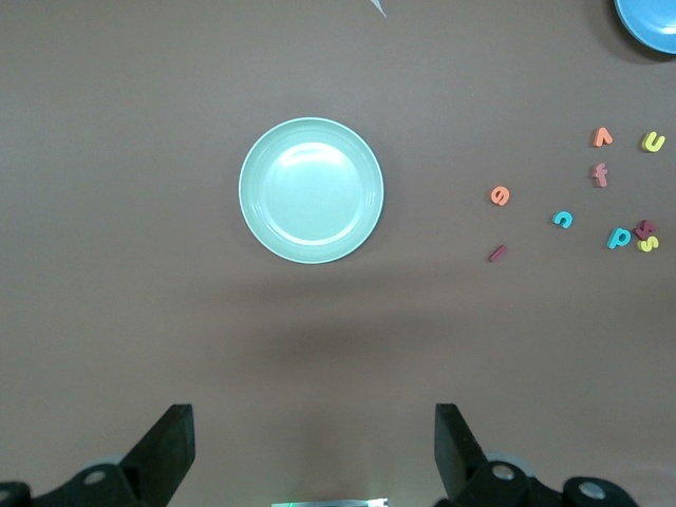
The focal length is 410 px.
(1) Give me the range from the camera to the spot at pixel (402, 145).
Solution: The spot at pixel (402, 145) is at a depth of 56.9 centimeters.
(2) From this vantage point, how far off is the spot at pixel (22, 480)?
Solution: The camera sees the spot at pixel (22, 480) at a depth of 66.3 centimeters.
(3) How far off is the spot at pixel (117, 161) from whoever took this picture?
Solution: The camera is separated from the spot at pixel (117, 161) by 57.0 centimeters.
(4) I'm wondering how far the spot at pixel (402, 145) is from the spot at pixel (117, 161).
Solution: Measured in 3D, the distance from the spot at pixel (117, 161) to the spot at pixel (402, 145) is 40.0 centimeters.
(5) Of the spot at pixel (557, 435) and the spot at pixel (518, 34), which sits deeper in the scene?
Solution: From the camera's viewpoint, the farther of the spot at pixel (557, 435) and the spot at pixel (518, 34) is the spot at pixel (557, 435).
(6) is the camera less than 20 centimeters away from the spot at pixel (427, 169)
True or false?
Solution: false
